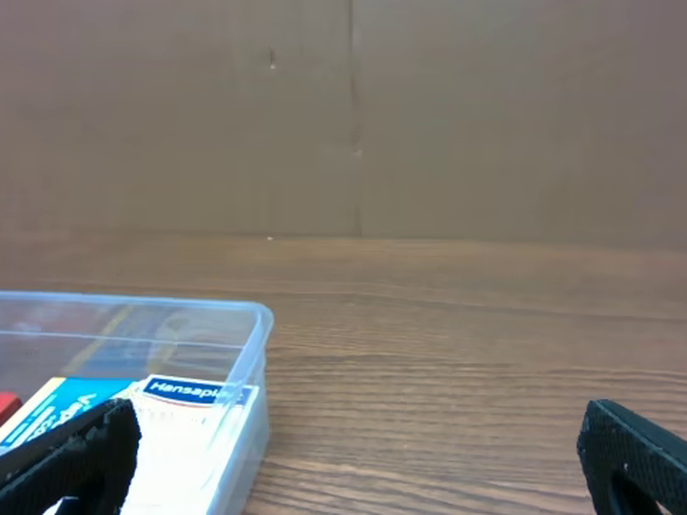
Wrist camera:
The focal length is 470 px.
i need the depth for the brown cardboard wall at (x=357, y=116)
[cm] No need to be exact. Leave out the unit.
57
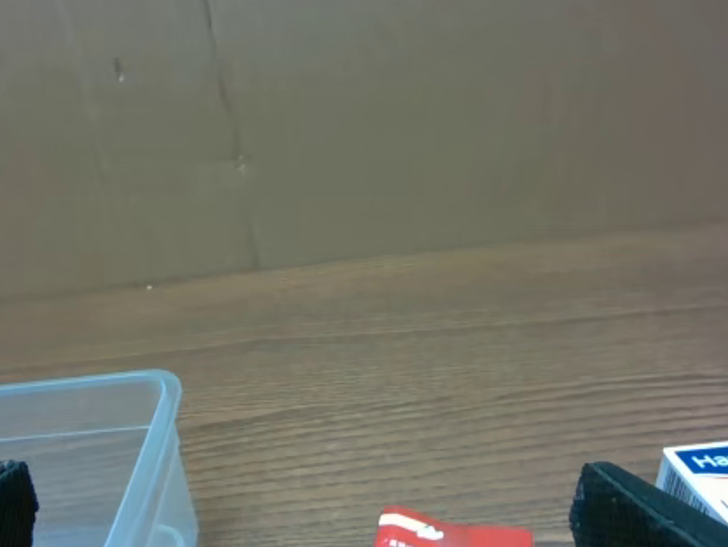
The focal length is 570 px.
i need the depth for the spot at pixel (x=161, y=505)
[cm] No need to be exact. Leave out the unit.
25
